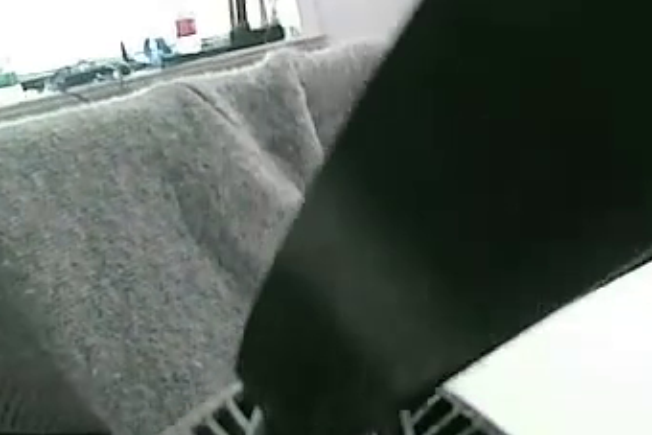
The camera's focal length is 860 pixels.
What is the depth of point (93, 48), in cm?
288.4
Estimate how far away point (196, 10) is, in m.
3.085
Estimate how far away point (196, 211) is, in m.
0.401
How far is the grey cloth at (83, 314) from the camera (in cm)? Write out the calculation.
Physical size ~ 14.2 cm
Opposite edges: (41, 118), (108, 429)
Size in pixels = sqrt((108 - 41)**2 + (429 - 118)**2) = 318 px
Distance from the camera = focal length * physical size / size in pixels = 860 * 14.2 / 318 = 38.4 cm
